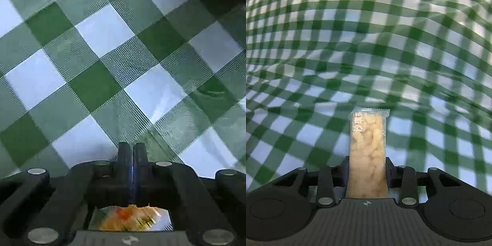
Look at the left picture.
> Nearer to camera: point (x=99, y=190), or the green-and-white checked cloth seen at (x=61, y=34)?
Point (x=99, y=190) is closest.
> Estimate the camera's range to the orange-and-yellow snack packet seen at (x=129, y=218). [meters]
The camera is 0.155 m from the orange-and-yellow snack packet seen at (x=129, y=218).
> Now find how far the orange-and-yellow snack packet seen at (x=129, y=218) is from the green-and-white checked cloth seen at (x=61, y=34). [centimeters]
roughly 12.0 cm
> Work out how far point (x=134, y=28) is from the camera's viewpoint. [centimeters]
That's 18.8 cm.
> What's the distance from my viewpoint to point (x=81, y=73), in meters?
About 0.181 m.
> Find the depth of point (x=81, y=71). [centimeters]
Somewhere near 18.1 cm.
